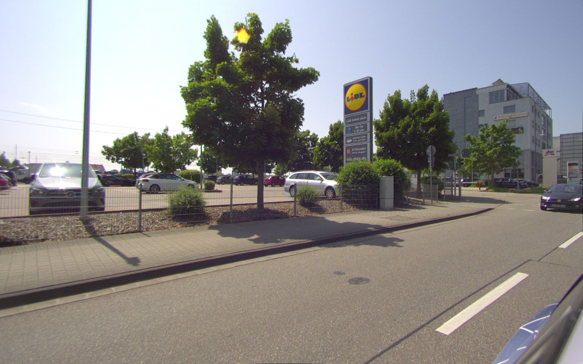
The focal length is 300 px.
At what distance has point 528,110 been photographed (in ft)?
185

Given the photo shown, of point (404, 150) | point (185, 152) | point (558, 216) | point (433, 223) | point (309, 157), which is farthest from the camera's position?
point (309, 157)

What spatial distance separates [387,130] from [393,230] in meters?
17.1

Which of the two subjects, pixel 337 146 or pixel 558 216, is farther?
pixel 337 146

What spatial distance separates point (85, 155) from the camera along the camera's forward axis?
751 centimetres

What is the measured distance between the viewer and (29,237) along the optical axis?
20.4 ft

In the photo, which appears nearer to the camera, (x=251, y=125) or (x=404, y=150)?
(x=251, y=125)

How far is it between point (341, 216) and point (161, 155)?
24.1 metres

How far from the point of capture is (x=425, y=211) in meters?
12.7

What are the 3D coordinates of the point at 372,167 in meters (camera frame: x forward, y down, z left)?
(13.74, -0.48, -3.87)

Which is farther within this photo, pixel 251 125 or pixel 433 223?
pixel 433 223

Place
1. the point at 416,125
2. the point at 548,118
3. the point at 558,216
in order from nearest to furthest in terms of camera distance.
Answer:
the point at 558,216 → the point at 416,125 → the point at 548,118

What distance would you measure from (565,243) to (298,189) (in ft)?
26.7

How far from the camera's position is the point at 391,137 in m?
23.0

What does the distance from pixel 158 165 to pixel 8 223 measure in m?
25.4

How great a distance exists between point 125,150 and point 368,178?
37047mm

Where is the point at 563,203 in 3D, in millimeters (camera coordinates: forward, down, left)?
(14762, 1170, -13501)

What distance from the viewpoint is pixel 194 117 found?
8654 mm

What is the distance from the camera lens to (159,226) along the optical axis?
7.81 metres

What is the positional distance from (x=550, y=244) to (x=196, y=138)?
967 cm

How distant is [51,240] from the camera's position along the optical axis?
615cm

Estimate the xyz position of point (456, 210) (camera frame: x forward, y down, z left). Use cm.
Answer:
(1350, 137, -755)

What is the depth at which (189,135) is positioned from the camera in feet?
30.5
